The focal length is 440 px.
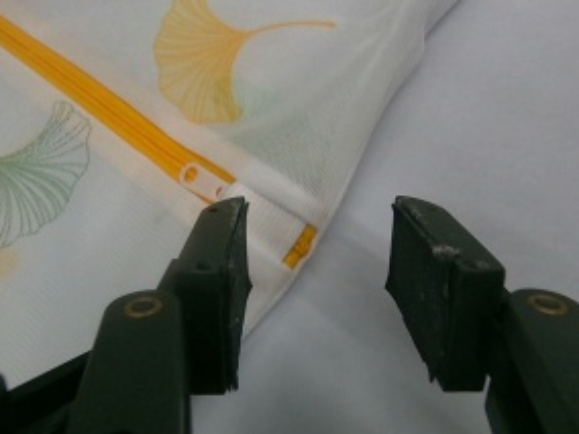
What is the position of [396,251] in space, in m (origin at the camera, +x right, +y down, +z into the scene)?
(0.023, 0.008, 0.096)

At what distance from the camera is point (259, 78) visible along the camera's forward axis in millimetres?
153

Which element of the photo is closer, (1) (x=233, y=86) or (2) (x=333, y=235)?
(2) (x=333, y=235)

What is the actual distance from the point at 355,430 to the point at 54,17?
18.7 cm

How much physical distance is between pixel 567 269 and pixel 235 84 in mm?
117

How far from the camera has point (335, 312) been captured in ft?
0.40

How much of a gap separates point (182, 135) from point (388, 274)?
0.268 ft

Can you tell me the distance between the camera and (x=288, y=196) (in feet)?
0.45

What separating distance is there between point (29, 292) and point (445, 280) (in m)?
0.13

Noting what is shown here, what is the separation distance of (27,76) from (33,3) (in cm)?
3.7

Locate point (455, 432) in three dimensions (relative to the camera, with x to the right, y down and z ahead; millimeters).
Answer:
(41, 54, 108)

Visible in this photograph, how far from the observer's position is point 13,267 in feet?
0.47

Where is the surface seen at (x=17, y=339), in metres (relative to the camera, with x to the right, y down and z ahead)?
(-0.083, 0.037, 0.135)

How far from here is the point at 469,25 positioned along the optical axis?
0.15 metres

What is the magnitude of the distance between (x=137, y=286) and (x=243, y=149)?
54 millimetres

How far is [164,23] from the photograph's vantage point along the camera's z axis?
0.551 ft

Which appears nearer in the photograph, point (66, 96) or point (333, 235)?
point (333, 235)

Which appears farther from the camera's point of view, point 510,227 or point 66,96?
point 66,96

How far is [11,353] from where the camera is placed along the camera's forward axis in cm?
13.3

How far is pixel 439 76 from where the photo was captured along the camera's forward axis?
0.473 ft

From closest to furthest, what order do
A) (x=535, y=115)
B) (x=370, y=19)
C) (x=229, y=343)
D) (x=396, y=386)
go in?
(x=229, y=343) → (x=396, y=386) → (x=535, y=115) → (x=370, y=19)

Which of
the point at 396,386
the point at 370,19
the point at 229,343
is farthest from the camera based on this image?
the point at 370,19

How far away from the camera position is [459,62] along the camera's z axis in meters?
0.14
